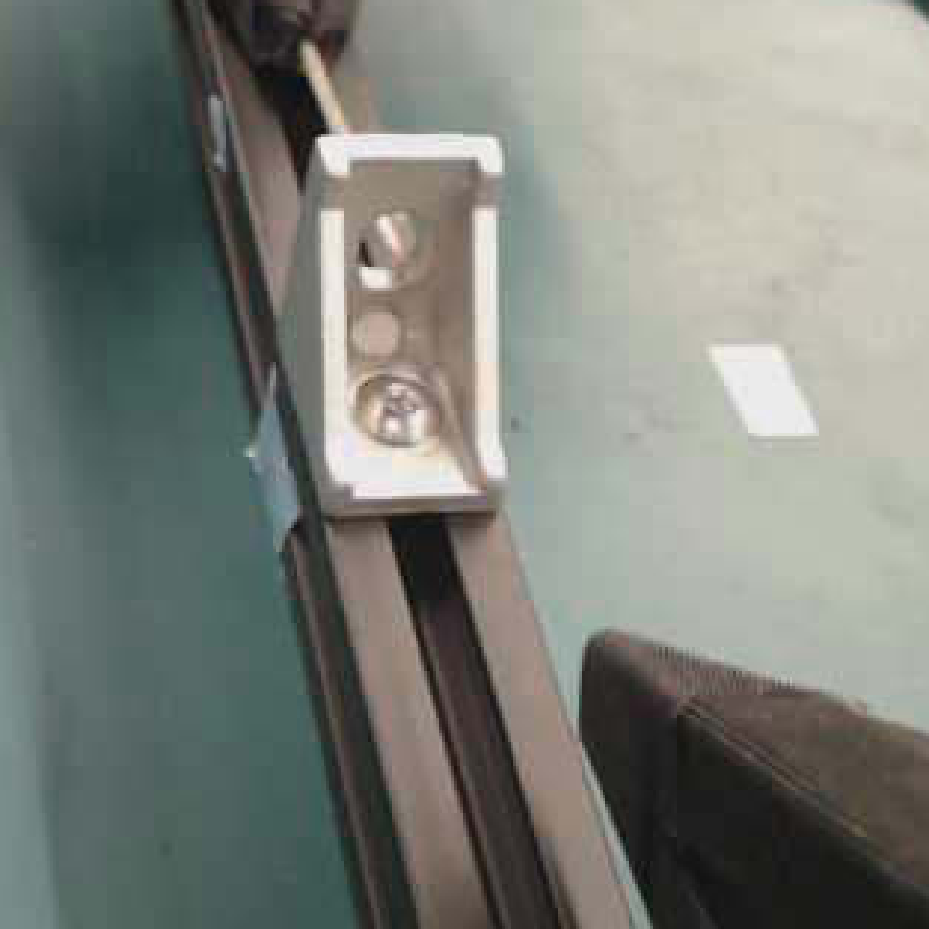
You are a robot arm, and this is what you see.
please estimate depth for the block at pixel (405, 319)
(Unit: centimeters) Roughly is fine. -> 20 cm
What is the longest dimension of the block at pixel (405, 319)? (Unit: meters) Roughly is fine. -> 0.04 m
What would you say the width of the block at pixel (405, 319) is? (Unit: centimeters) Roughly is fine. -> 2 cm
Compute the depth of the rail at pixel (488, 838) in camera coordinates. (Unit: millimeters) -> 173 mm
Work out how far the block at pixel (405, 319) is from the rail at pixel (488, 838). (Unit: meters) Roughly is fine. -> 0.06 m
